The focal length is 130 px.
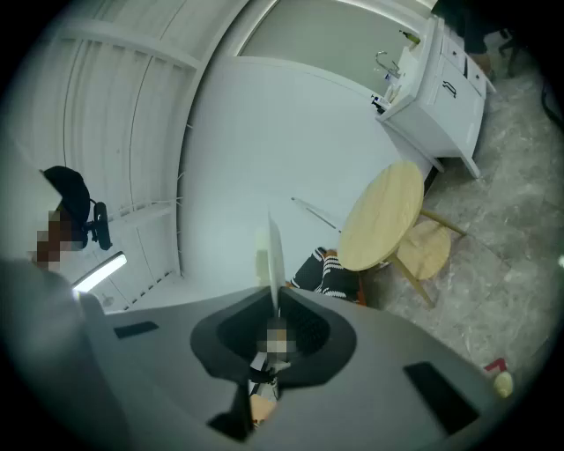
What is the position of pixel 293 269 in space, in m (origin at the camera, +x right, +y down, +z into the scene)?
(0.132, 0.565, 1.559)

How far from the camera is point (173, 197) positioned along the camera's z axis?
152.9 cm

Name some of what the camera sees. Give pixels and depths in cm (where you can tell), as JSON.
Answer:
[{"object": "plate", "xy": [274, 255]}, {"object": "tilted table", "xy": [383, 219], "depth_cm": 43.5}]

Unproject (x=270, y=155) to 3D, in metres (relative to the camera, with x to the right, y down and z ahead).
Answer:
(-0.101, -0.619, 1.128)

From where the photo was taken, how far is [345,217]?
1163 mm

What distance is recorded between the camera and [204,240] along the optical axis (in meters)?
1.83

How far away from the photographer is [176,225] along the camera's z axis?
76.13 inches

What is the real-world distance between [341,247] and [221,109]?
1645 mm

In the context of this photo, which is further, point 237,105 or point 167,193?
point 167,193

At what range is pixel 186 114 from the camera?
103.9cm

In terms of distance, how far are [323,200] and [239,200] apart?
2.881ft

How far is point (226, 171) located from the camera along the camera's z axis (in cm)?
130.6

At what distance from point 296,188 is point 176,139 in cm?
151.3

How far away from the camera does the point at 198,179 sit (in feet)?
4.74

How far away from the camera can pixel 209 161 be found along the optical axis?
51.68 inches

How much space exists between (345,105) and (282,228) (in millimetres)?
1264

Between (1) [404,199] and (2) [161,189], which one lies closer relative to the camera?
(1) [404,199]
